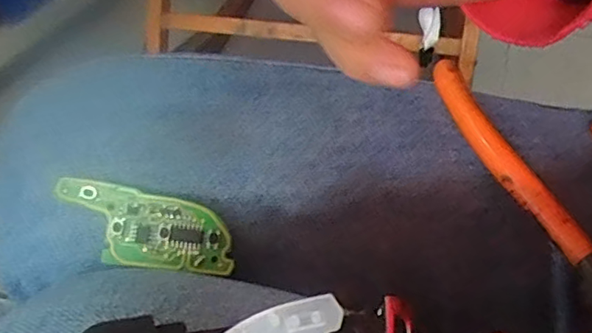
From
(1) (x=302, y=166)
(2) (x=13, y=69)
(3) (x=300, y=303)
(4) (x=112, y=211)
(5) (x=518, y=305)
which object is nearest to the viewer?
(3) (x=300, y=303)

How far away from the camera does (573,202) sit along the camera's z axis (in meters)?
0.231

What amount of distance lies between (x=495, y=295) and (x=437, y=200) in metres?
0.049

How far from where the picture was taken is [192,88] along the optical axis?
189mm

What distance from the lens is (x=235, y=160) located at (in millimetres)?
180

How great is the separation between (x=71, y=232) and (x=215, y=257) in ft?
0.151

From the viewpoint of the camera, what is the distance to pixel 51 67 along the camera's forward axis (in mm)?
861

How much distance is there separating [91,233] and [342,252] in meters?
0.081

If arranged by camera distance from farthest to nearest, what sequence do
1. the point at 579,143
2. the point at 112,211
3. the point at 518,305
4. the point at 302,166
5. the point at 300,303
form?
1. the point at 579,143
2. the point at 518,305
3. the point at 302,166
4. the point at 112,211
5. the point at 300,303

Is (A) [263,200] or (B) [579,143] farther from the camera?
(B) [579,143]

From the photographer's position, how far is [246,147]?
0.600 feet

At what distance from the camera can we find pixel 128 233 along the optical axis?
6.46 inches

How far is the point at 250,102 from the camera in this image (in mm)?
193

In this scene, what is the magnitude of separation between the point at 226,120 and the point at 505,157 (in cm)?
10.1

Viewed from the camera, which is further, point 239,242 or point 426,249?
point 426,249

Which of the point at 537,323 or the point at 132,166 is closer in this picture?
the point at 132,166

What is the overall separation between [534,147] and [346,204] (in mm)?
94

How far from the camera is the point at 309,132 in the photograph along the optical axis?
0.193 meters

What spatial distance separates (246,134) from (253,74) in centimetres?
3.0

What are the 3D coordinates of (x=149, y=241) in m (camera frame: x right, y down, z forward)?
(-0.043, 0.022, 0.164)

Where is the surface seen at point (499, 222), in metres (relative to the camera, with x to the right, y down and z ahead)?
(0.078, 0.021, 0.216)

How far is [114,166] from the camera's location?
0.171 metres

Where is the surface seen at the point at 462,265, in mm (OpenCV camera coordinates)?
(63, 37, 213)
